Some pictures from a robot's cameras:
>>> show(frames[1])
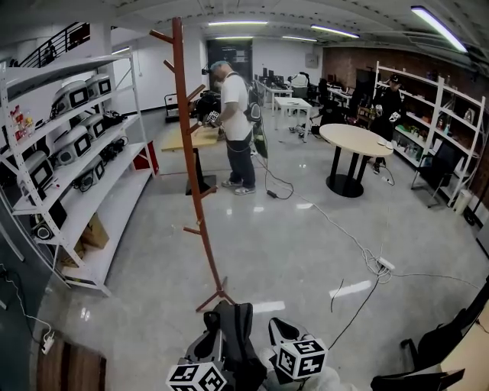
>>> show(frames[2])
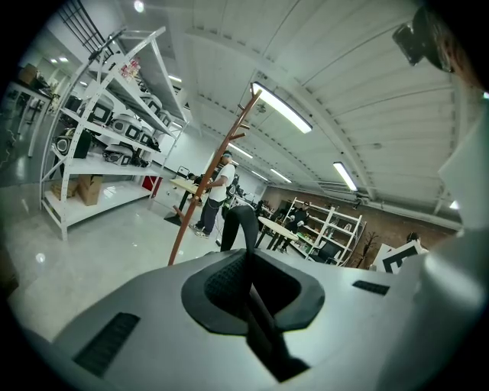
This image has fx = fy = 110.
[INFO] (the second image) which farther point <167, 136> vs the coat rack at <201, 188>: Point <167, 136>
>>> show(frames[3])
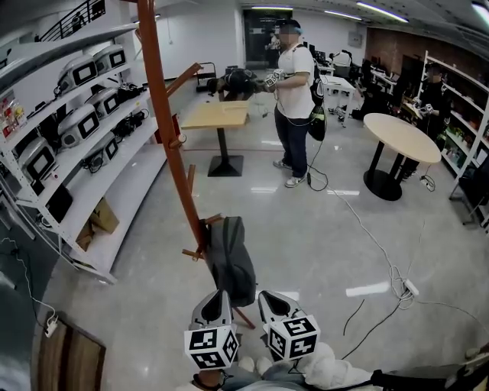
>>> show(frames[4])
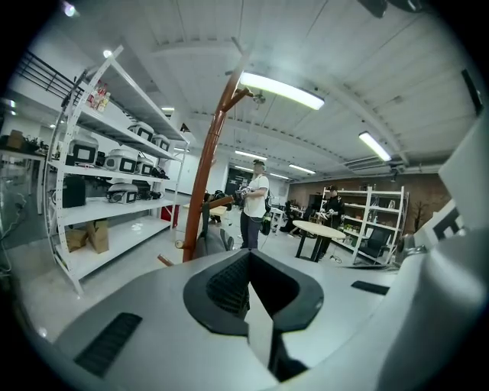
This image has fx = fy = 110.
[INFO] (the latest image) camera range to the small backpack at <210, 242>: 0.23 meters
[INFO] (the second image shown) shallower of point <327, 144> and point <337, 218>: Point <327, 144>
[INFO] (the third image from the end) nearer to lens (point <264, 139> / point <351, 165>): Point <351, 165>
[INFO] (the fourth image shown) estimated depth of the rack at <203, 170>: 0.27 meters
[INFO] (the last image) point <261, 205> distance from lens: 1.69 meters
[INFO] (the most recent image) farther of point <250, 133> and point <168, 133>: Point <250, 133>
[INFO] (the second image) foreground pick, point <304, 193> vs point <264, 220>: Point <264, 220>
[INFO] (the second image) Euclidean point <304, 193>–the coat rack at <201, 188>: 5.35 meters
